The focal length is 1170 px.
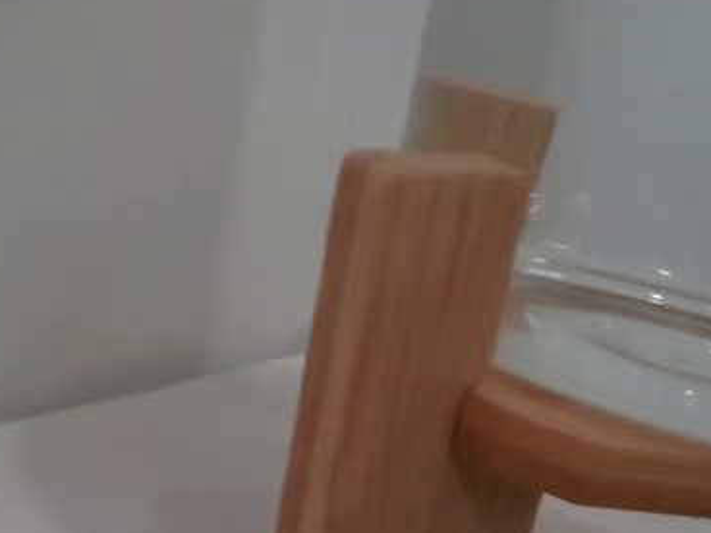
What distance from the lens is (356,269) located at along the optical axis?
0.196 metres

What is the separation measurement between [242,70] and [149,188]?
55mm

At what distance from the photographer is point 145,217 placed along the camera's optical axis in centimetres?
41.7

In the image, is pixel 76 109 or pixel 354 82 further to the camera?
pixel 354 82

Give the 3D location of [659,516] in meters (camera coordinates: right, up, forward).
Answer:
(0.108, -0.089, 0.417)

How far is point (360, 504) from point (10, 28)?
0.207 meters

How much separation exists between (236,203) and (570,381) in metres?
0.242

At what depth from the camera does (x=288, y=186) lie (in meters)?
0.470

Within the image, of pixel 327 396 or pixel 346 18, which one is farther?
pixel 346 18

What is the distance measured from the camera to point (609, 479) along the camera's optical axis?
0.204m

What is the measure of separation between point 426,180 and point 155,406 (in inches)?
9.63

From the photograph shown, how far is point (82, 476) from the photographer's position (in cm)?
35.9

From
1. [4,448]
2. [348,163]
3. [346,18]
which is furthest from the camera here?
[346,18]

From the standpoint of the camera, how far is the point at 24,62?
360mm

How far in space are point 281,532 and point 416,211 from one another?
0.067 metres

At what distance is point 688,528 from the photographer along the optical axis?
0.413 metres

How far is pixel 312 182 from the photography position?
0.480 metres

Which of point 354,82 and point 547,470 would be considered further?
point 354,82

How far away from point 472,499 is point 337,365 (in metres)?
0.050

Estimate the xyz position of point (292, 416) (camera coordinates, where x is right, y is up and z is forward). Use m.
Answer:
(-0.023, -0.056, 0.433)

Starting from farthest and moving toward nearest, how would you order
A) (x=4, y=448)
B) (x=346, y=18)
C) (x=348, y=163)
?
(x=346, y=18), (x=4, y=448), (x=348, y=163)

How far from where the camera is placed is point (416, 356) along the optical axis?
20.9 cm

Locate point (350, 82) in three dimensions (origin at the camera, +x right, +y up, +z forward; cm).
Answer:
(-0.2, 7.4, 47.6)
